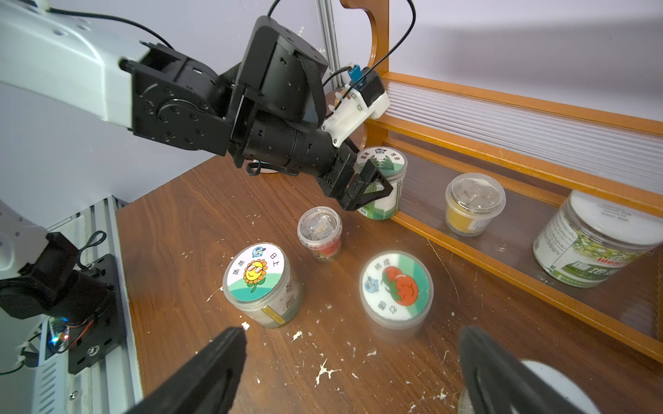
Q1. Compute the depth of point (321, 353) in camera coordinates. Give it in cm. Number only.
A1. 31.8

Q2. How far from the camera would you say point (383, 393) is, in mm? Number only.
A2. 281

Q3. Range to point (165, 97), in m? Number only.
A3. 0.195

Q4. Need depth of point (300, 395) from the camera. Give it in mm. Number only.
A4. 291

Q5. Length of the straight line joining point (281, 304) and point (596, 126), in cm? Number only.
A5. 44.6

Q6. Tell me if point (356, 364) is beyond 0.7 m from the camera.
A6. No

